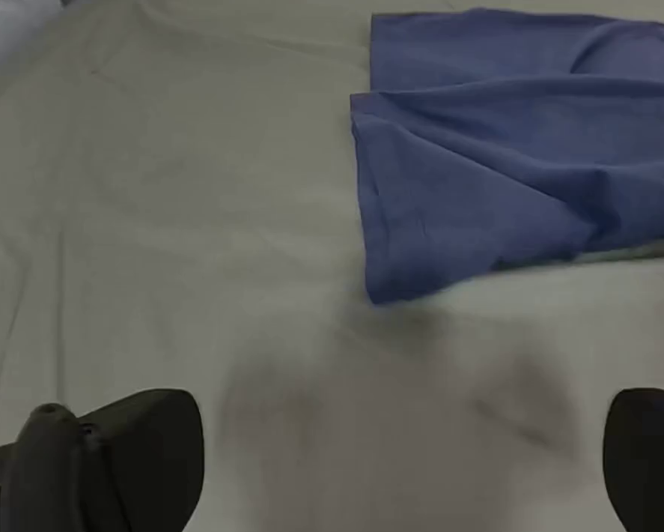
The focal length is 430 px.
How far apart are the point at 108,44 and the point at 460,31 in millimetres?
447

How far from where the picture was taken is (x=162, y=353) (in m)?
0.203

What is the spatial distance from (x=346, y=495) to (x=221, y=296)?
114mm

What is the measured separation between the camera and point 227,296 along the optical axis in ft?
0.711

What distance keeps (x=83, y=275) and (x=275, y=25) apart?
33.2cm

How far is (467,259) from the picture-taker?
0.200 meters

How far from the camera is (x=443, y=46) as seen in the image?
0.318m

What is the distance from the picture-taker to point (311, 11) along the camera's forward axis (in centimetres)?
43.3

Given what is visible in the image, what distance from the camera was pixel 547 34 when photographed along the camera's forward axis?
313 millimetres

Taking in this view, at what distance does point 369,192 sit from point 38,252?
232 mm

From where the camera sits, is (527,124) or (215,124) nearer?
(527,124)

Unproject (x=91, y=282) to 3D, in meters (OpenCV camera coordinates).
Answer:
(-0.145, 0.015, 0.235)

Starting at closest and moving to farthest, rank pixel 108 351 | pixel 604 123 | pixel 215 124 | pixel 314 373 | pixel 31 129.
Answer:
1. pixel 314 373
2. pixel 108 351
3. pixel 604 123
4. pixel 215 124
5. pixel 31 129

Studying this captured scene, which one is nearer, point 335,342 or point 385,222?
point 335,342

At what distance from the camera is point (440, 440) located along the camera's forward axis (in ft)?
0.521

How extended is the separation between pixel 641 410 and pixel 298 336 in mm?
148

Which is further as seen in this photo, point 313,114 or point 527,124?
point 313,114

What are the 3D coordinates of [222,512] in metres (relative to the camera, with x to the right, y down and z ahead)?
(-0.047, 0.101, 0.155)

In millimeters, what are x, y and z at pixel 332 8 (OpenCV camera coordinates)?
(-9, -298, 436)

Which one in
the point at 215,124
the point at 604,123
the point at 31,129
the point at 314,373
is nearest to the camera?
the point at 314,373

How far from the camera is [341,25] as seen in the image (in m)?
0.396

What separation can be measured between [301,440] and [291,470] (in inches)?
0.54

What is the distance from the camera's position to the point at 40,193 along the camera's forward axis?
0.296 m
